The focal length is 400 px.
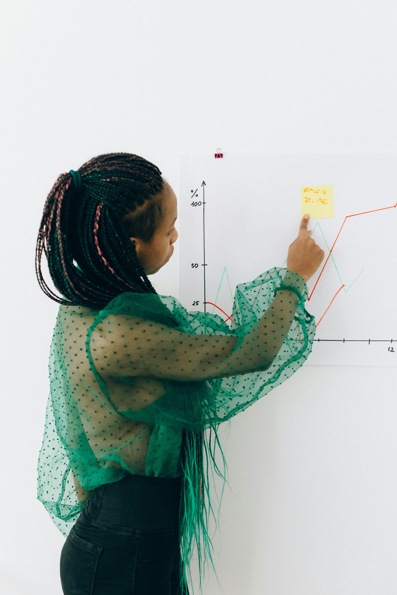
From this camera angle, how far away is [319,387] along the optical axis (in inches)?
37.7

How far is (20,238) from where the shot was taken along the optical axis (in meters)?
1.01

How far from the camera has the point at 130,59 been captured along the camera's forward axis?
3.14 ft

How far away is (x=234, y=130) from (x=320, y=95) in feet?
0.71

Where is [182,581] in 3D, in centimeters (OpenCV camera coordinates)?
(-3, 55, 78)

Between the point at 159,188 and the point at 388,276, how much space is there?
0.58m

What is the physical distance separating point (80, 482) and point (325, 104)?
964 mm

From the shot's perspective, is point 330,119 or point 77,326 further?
point 330,119

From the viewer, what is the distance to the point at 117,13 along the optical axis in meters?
0.95

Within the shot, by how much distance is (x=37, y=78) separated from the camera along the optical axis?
0.98 meters

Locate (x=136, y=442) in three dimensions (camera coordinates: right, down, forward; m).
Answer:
(-0.11, 0.25, 0.69)

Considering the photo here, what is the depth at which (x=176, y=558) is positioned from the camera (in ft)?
2.47

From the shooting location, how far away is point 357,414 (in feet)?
3.14

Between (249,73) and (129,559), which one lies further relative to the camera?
(249,73)

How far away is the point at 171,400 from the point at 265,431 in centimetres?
39

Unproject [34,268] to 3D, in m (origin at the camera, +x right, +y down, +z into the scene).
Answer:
(-0.41, -0.07, 1.01)

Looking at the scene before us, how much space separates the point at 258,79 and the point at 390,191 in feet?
1.32

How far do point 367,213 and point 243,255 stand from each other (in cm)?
30

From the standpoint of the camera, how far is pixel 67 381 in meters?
0.70

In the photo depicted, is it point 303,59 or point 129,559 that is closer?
point 129,559

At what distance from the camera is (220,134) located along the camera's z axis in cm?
95
